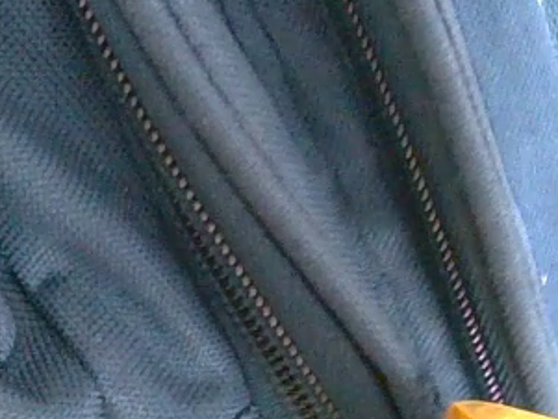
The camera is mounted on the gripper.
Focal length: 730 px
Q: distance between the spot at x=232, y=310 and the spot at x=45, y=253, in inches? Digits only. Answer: 1.0
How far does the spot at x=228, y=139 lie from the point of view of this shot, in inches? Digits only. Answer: 3.4
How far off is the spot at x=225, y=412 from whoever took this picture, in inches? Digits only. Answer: 4.0
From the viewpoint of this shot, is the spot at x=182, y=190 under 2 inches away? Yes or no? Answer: No.
